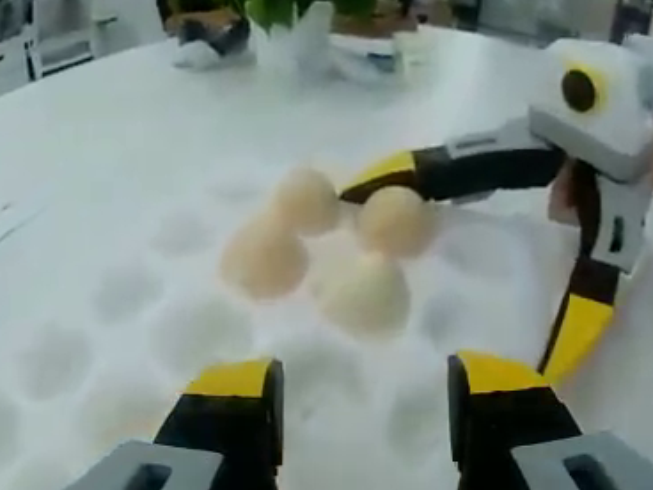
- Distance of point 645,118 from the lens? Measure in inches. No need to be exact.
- approximately 5 in
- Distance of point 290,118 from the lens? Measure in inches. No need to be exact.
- approximately 17 in
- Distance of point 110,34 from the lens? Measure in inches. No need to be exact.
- approximately 83 in
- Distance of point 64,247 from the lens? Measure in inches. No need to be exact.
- approximately 9 in
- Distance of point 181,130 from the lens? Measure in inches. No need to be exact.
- approximately 16 in
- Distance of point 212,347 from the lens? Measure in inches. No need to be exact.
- approximately 6 in
